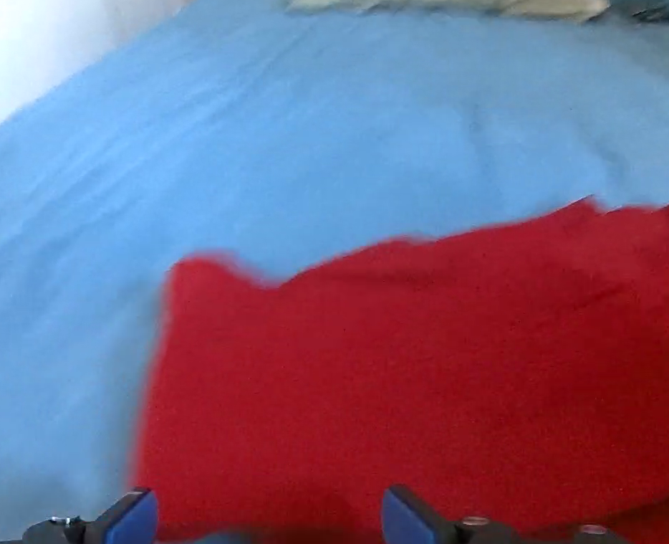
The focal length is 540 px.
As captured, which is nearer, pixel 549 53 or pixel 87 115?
pixel 87 115

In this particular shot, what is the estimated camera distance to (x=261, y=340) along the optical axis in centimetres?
25.3

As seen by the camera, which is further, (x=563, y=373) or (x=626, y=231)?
(x=626, y=231)

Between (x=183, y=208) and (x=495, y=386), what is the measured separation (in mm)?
247

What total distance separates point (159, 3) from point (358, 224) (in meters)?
1.33

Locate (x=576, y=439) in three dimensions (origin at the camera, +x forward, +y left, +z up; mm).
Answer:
(199, -103, -65)

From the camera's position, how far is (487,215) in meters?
0.34

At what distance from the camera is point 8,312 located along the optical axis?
29.3 cm

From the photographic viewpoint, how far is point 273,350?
24.8cm

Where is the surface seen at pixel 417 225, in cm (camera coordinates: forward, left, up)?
(33.3, -5.2, 3.0)

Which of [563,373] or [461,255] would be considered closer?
[563,373]

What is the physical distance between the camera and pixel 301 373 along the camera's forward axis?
236 mm

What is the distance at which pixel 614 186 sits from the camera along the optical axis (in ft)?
1.22

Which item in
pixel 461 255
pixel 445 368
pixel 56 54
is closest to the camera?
pixel 445 368

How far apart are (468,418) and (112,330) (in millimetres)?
190

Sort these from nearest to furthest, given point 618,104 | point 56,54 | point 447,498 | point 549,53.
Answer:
point 447,498, point 618,104, point 549,53, point 56,54

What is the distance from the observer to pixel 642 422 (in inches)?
7.92

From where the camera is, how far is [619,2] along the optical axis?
1007 millimetres

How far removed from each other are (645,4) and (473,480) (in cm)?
128.2

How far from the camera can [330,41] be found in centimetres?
71.3

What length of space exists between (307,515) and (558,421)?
11.3 cm

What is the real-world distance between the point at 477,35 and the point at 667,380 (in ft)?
2.16

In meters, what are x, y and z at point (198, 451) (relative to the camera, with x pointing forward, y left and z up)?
(0.205, 0.056, -0.073)
